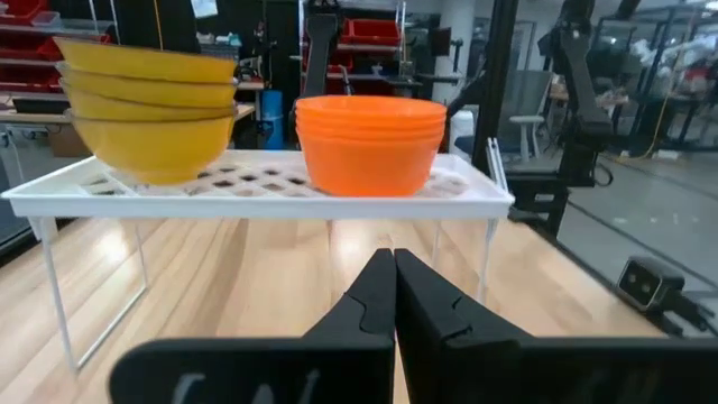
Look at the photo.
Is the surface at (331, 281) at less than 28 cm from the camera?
no
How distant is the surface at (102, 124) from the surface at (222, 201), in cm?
8.9 cm
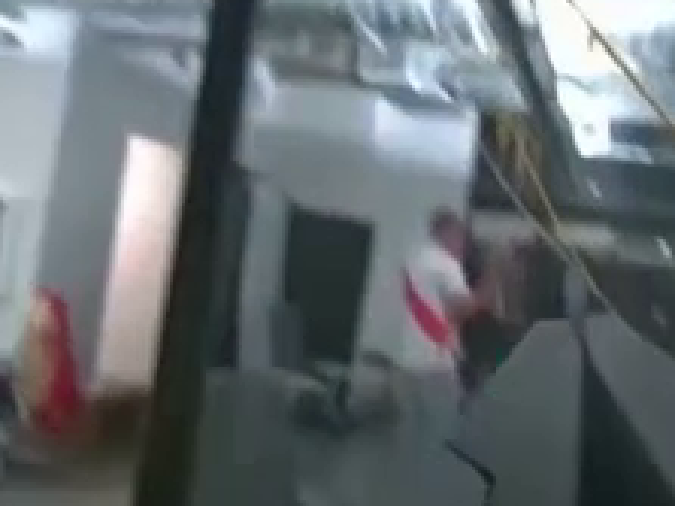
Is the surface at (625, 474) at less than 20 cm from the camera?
yes
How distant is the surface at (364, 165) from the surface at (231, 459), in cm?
312.0 cm
